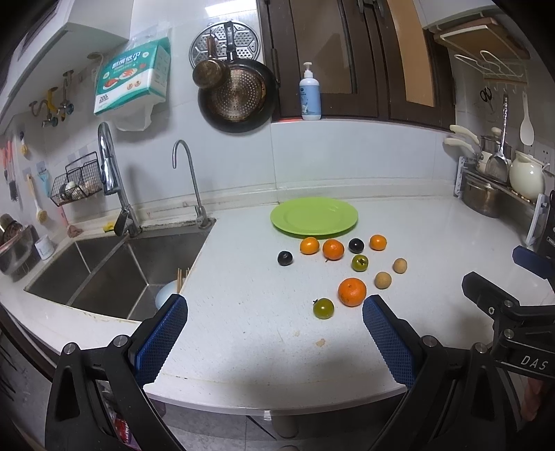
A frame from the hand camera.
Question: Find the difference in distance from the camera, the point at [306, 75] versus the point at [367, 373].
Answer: about 11.7 inches

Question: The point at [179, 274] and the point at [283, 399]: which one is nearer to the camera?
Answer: the point at [283, 399]

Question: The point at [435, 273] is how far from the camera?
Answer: about 11.9 inches

